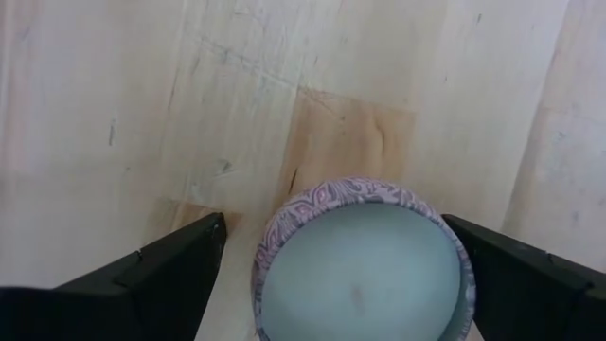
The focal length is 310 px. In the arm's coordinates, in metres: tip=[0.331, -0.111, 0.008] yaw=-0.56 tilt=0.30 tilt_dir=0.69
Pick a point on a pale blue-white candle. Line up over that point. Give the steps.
Pale blue-white candle: at (360, 278)
Going straight down, the gripper lands at: (333, 227)
Offset right in the image ~ 0.003 m
Offset up in the image ~ -0.008 m
Image right, in the arm's axes = (cos(yaw), sin(yaw)) = (cos(-0.56), sin(-0.56)) = (0.847, -0.531)
Image up, in the arm's axes = (-sin(yaw), cos(yaw)) = (0.531, 0.847)
Move = offset right * image right + offset up * image up = 0.003 * (0.847, -0.531) + (-0.008) * (0.531, 0.847) = (-0.002, -0.008) m
New position = tip + move = (0.331, -0.111) + (-0.002, -0.008) = (0.329, -0.119) m
Distance to move = sqrt((-0.002)**2 + (-0.008)**2) = 0.008 m
Lined up before the move (within 0.02 m)? 0.008 < 0.02, so yes
